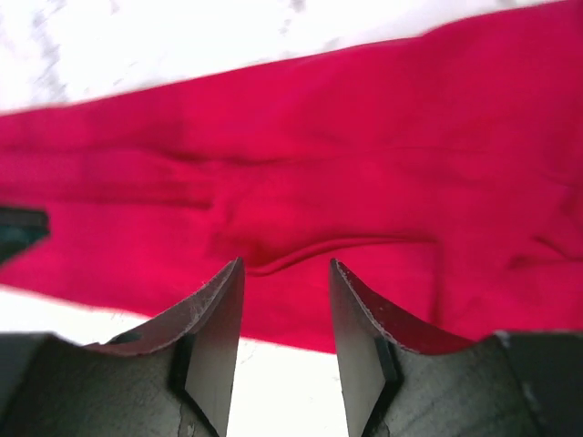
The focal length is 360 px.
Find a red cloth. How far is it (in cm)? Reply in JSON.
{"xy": [417, 159], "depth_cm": 22.0}
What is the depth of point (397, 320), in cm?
8.5
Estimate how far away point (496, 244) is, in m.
0.21
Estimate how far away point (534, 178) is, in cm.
19.5
